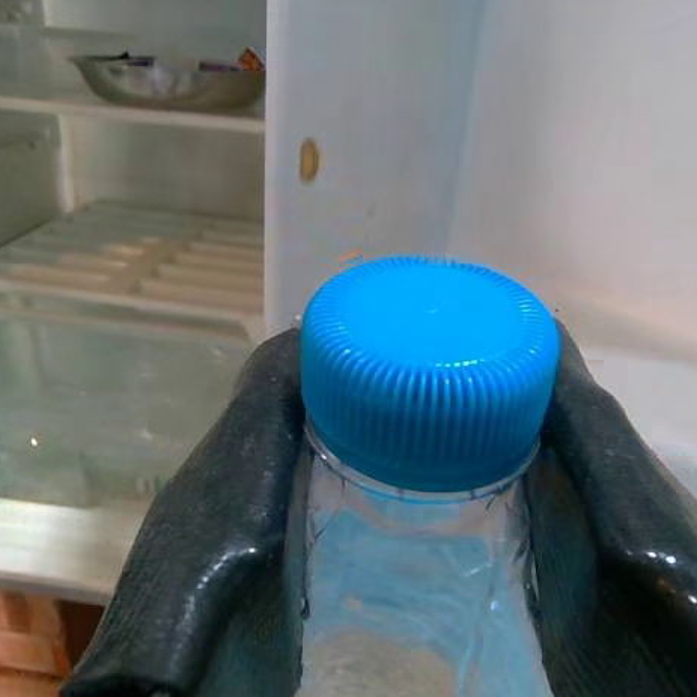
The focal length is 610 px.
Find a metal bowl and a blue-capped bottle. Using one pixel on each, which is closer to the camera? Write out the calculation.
Metal bowl: at (130, 80), depth ≈ 43.6 cm
Blue-capped bottle: at (431, 354), depth ≈ 6.4 cm
Comparison: 6.4 < 43.6
Closer to the camera: blue-capped bottle
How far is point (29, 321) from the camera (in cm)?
52.2
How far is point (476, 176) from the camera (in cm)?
23.9
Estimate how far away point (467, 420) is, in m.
0.062
